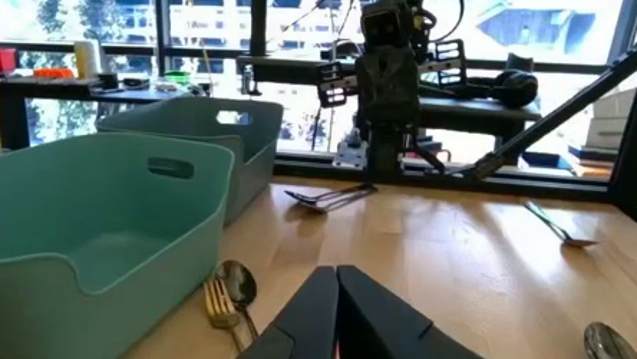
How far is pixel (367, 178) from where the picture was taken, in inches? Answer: 29.8 inches.
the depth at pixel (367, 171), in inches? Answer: 29.7 inches.
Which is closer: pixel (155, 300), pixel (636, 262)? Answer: Pixel (155, 300).
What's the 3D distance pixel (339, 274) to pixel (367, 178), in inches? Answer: 26.0 inches.
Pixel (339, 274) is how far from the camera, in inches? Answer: 3.9 inches.
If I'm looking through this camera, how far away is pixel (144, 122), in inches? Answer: 24.8 inches.
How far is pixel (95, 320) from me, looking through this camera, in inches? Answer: 10.8 inches.
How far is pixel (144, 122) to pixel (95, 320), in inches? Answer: 15.9 inches.
